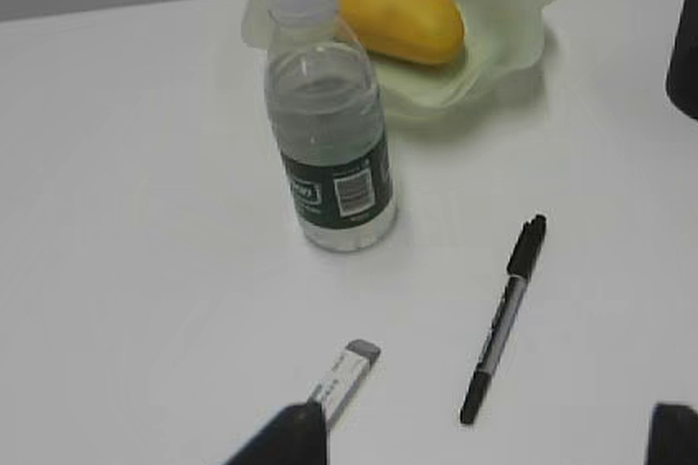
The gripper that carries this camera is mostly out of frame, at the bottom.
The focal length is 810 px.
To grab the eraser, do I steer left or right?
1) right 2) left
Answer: 2
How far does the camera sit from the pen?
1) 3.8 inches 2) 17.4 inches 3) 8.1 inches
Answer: 2
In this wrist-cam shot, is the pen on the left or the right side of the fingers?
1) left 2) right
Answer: 2
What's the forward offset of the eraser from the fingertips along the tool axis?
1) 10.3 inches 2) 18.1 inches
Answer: 1
